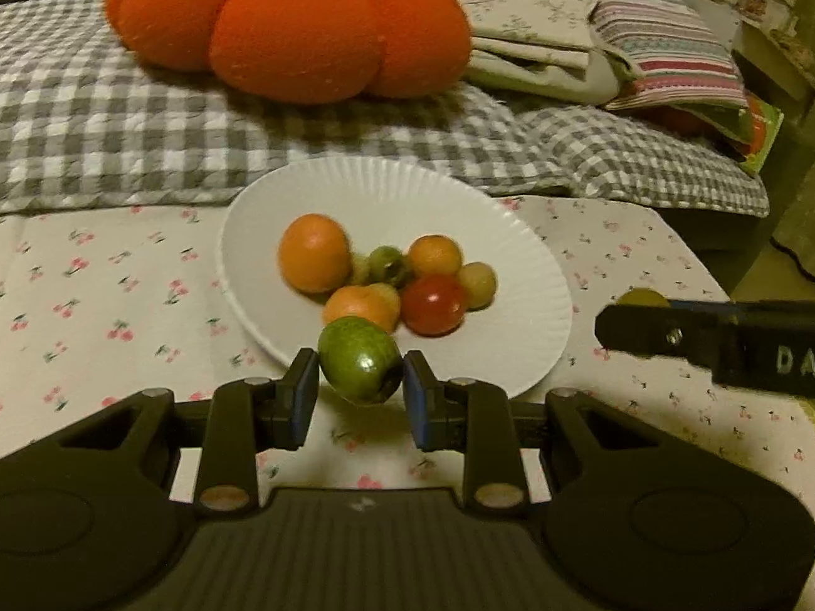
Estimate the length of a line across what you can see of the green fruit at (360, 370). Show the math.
Actual size ~ 2.9 cm
Edges: (360, 317), (360, 403)
Apparent size = 403 - 317 = 86 px
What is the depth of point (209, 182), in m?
0.315
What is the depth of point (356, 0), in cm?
32.3
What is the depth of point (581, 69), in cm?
52.8
